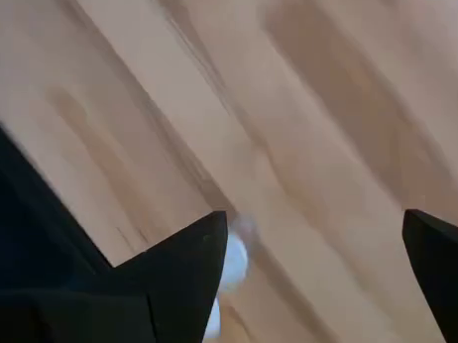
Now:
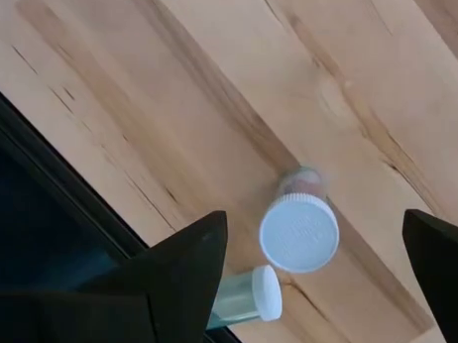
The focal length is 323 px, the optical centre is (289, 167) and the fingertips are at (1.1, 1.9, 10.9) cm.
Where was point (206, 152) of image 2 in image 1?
[171, 202]
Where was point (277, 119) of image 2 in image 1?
[223, 178]
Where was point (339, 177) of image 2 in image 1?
[267, 224]
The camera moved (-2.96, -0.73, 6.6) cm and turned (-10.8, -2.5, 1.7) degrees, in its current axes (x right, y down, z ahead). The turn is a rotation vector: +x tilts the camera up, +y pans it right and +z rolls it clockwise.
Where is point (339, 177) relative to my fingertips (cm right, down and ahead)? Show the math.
In image 1: (267, 224)
Lens distortion: small
With the camera's turn undone = (267, 224) rotated by (10.8, 2.5, -1.7) degrees = (282, 163)
Shift in x = 282 - 339 = -57 px
Pixels from centre = 282 - 289 = -7 px
Depth = (focal length * move right - pixels from centre * move ahead) / shift = (323 * (-2.96) - (-7) * 6.6) / (-57) = (-956.08 - (-46.2)) / (-57) = -909.88 / (-57) = 16.0 cm
Right of the camera = (x - centre x) * depth / focal length = (339 - 289) * 16.0 / 323 = 2.5 cm
Down from the camera = (y - centre y) * depth / focal length = (177 - 167) * 16.0 / 323 = 0.5 cm
Offset = (right, down, depth) - fingertips = (2.5, 0.5, 16.0) - (1.1, 1.9, 10.9) = (1.4, -1.4, 5.1) cm
Would closing now pinch that exact spot? no
